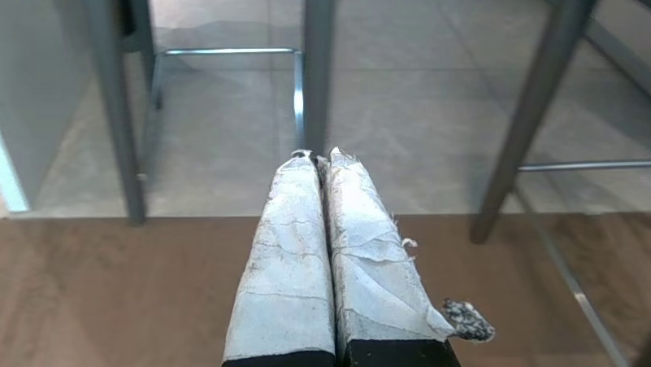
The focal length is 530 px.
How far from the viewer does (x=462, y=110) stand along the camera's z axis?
4.582 feet

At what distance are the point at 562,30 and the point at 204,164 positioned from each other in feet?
2.40

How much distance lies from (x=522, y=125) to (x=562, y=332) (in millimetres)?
349

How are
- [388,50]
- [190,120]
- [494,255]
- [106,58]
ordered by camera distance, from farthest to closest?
[388,50] > [190,120] > [494,255] > [106,58]

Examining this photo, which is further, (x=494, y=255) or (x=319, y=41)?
(x=494, y=255)

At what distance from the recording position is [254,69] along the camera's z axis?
1499 millimetres

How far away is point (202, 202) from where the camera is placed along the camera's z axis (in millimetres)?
1063

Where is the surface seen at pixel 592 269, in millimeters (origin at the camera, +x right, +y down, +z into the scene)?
(485, 159, 1015)

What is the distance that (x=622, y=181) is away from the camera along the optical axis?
1.22 meters

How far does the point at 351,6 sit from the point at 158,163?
1035mm

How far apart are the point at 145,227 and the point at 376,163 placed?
526 millimetres

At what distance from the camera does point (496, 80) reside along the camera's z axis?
5.004 feet

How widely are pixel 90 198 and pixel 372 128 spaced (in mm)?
672

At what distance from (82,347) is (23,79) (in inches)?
21.50

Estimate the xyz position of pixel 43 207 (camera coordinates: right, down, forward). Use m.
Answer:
(-0.571, 0.049, 1.009)

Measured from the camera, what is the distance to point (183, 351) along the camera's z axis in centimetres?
80.7

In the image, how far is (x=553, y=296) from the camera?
3.143 ft

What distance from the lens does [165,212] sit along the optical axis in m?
1.03

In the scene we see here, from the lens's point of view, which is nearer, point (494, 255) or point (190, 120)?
point (494, 255)

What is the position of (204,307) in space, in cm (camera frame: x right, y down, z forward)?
(-20.7, 21.0, 87.3)

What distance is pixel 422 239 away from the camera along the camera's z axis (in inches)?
41.05

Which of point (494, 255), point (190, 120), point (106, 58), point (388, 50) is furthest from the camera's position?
point (388, 50)

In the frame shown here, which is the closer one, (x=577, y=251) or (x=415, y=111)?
(x=577, y=251)
